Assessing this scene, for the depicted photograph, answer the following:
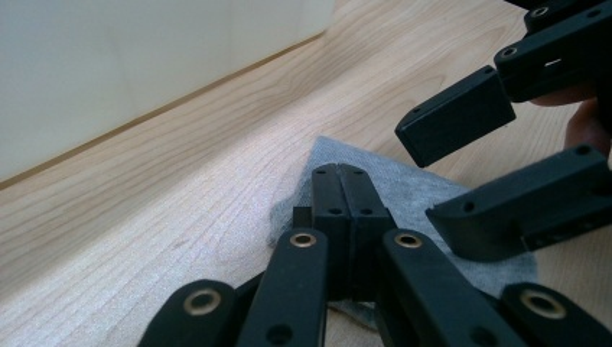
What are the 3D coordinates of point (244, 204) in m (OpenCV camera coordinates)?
(-0.026, 0.013, 0.133)

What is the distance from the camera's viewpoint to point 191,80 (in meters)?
0.158

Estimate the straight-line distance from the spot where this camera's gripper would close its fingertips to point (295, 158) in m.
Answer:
0.046

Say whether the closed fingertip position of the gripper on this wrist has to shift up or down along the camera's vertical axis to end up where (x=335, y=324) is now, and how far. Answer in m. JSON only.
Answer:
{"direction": "down", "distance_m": 0.042}

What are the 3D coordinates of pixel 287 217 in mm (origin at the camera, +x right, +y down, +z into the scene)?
(-8, 18, 132)

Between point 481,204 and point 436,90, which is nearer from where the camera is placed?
point 481,204

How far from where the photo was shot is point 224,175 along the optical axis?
141 millimetres

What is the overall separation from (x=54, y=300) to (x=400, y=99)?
0.641 ft

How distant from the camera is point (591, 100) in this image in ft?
0.374

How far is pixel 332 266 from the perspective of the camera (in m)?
0.080

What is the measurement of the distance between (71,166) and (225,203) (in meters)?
0.067

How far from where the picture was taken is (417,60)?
23.9 centimetres

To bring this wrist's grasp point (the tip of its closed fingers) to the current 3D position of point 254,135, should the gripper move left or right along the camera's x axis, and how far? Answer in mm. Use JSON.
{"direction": "left", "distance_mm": 36}

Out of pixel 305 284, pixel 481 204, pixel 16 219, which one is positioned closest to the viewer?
pixel 305 284

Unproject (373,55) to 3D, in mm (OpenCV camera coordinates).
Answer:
(49, -87, 231)

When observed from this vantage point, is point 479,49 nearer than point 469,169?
No

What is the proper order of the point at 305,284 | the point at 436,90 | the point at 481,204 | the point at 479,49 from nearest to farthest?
the point at 305,284, the point at 481,204, the point at 436,90, the point at 479,49

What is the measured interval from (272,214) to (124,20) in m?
0.092

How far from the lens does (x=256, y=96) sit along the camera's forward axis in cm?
18.0

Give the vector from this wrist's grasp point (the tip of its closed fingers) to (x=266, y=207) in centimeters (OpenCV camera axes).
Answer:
(-2.7, 0.7, 2.0)

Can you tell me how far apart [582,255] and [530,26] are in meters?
0.108

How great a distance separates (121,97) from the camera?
13.4 centimetres

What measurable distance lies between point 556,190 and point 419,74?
164mm

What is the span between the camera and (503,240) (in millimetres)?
93

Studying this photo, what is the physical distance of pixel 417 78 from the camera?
22.1cm

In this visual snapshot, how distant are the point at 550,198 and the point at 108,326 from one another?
0.134m
